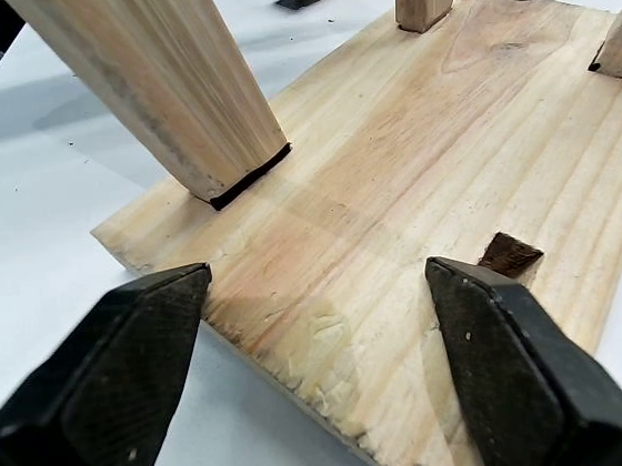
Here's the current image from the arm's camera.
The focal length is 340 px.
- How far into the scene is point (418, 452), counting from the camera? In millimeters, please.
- 74 millimeters.
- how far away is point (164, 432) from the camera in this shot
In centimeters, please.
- 7 centimeters.
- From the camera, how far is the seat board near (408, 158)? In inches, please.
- 5 inches.
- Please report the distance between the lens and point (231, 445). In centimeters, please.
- 10 centimeters.
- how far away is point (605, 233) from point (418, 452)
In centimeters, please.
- 9 centimeters.
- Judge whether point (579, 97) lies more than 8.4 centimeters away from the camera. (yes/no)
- Yes.
